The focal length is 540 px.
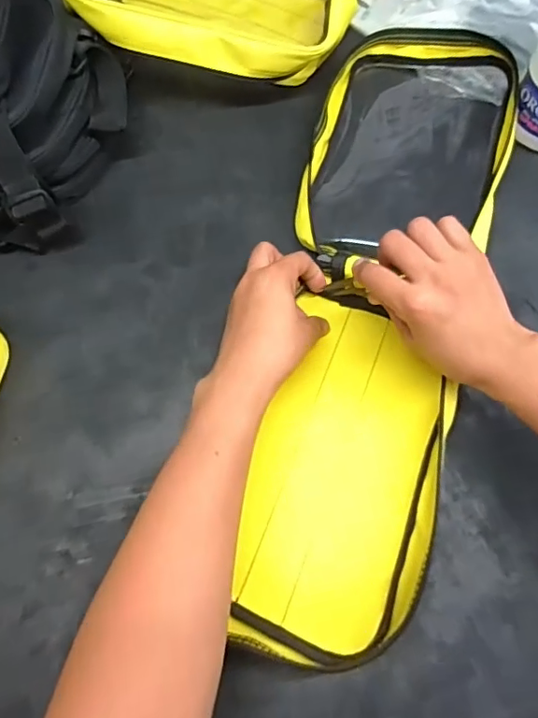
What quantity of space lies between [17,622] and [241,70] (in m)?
0.461

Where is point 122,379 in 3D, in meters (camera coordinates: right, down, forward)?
(-0.113, 0.013, 0.430)

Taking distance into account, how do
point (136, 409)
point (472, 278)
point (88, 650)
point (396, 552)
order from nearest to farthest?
point (88, 650), point (472, 278), point (396, 552), point (136, 409)

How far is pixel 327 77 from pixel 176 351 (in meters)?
0.317

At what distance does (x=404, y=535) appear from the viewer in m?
0.379

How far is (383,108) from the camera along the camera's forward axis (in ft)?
1.646

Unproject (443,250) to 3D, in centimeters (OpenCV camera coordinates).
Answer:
(11.3, -7.2, 33.8)

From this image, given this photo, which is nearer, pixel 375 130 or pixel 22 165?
pixel 22 165

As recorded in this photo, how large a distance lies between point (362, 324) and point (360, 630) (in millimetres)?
213

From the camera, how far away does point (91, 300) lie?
45.3 centimetres

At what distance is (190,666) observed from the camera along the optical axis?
0.277m

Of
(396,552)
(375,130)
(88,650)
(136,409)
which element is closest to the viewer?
(88,650)

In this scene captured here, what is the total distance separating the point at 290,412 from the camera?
0.427 m

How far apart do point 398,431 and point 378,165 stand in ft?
0.802

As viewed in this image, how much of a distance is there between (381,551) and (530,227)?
30.3cm

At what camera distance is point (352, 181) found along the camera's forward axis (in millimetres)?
480

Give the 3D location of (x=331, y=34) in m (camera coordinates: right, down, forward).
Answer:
(0.058, -0.300, 0.458)

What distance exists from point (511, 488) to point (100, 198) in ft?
1.376

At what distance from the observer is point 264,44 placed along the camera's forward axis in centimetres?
44.6

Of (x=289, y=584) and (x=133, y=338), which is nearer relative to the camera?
(x=289, y=584)

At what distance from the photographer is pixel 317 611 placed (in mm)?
377

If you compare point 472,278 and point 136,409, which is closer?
point 472,278

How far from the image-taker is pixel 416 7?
1.645 feet
